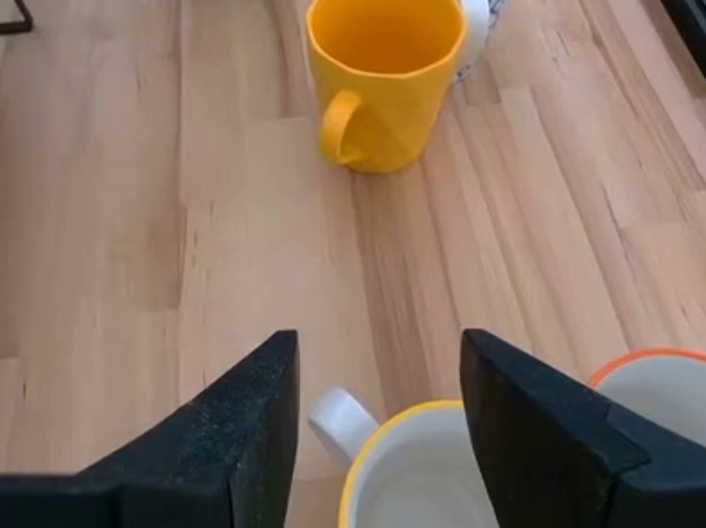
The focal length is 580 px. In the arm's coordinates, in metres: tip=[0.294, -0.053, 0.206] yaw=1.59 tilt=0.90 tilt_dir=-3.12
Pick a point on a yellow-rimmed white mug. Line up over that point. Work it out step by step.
Yellow-rimmed white mug: pixel (417, 516)
Spot straight below the gripper: (371, 466)
Gap right in the picture ≈ 0.025 m
Gap up in the picture ≈ -0.007 m
Picture right, in the arm's axes = (cos(yaw), sin(yaw)) = (cos(1.59), sin(1.59)) = (-0.019, 1.000)
Picture up, in the arm's axes = (-sin(yaw), cos(yaw)) = (-1.000, -0.019)
Move = gap right × picture right + gap up × picture up = 0.025 × (-0.019, 1.000) + (-0.007) × (-1.000, -0.019) = (0.007, 0.025) m
New position = tip + move = (0.294, -0.053) + (0.007, 0.025) = (0.301, -0.028) m
Distance to move = √(0.007² + 0.025²) = 0.026 m
Lined up already (within 0.02 m)? 0.026 ≥ 0.02, so no
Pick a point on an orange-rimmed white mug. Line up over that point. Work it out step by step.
Orange-rimmed white mug: pixel (678, 385)
Spot straight below the gripper: (371, 466)
Gap right in the picture ≈ 0.123 m
Gap up in the picture ≈ 0.031 m
Picture right, in the arm's axes = (cos(yaw), sin(yaw)) = (cos(1.59), sin(1.59)) = (-0.019, 1.000)
Picture up, in the arm's axes = (-sin(yaw), cos(yaw)) = (-1.000, -0.019)
Move = gap right × picture right + gap up × picture up = 0.123 × (-0.019, 1.000) + 0.031 × (-1.000, -0.019) = (-0.033, 0.122) m
New position = tip + move = (0.294, -0.053) + (-0.033, 0.122) = (0.261, 0.069) m
Distance to move = √((-0.033)² + 0.122²) = 0.126 m
Lined up already (within 0.02 m)? 0.126 ≥ 0.02, so no
